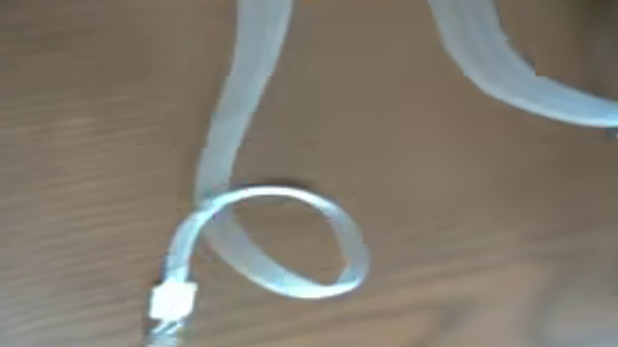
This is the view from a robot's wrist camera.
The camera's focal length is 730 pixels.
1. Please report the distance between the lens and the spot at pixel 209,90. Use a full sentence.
The camera is separated from the spot at pixel 209,90 by 33.0 cm.
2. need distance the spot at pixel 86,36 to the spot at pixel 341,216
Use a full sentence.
The vector from the spot at pixel 86,36 to the spot at pixel 341,216 has a length of 14.8 cm.
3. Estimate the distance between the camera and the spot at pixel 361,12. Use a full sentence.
The camera sees the spot at pixel 361,12 at a depth of 37.9 cm.
